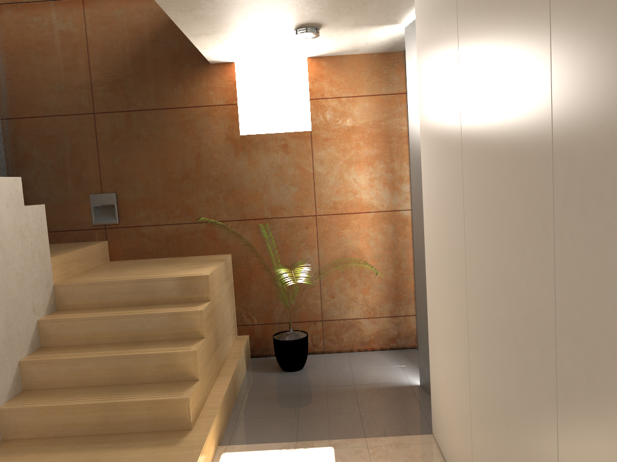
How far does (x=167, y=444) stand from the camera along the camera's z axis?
2759 millimetres

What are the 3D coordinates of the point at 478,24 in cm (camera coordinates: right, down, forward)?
(58, -70, 181)

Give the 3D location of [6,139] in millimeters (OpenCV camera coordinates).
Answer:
(-2541, -774, 4502)

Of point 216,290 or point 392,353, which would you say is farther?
point 392,353

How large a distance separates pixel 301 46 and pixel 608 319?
3409mm

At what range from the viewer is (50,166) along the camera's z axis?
4.52 metres

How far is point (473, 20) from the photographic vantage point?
6.10 feet

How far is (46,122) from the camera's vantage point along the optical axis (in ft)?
14.7

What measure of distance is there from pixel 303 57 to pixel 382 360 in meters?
2.59

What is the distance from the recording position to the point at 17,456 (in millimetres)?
2725

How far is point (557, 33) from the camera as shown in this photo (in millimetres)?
1254

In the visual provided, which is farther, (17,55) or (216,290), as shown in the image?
(17,55)

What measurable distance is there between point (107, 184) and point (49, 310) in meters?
1.36

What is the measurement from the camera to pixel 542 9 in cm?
132

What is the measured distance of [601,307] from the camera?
3.72 feet

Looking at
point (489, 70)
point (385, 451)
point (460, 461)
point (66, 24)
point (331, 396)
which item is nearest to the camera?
point (489, 70)

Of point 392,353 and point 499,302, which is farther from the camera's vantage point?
point 392,353

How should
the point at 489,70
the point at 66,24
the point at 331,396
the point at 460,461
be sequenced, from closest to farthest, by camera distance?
the point at 489,70, the point at 460,461, the point at 331,396, the point at 66,24

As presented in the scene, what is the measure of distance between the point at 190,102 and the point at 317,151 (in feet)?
3.71

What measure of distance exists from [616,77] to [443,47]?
53.3 inches

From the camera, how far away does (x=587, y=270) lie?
1181 mm

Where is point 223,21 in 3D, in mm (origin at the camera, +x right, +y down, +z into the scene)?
(-525, -1299, 3314)

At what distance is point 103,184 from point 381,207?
2.36m
